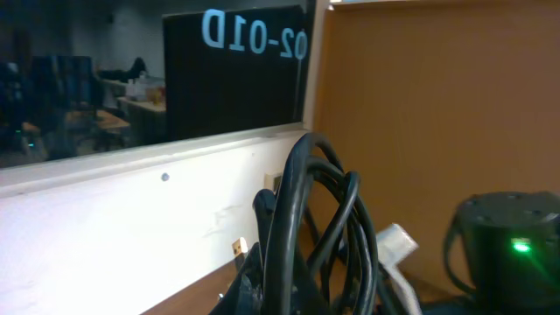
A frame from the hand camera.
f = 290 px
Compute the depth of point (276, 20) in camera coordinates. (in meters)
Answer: About 0.821 meters from the camera.
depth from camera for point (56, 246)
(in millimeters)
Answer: That's 493 millimeters.
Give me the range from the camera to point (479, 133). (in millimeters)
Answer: It's about 728 millimeters away.
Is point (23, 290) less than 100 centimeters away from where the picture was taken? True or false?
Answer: True.
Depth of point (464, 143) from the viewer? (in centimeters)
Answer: It's 75.2 centimeters away.
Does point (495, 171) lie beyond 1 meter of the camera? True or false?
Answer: False.
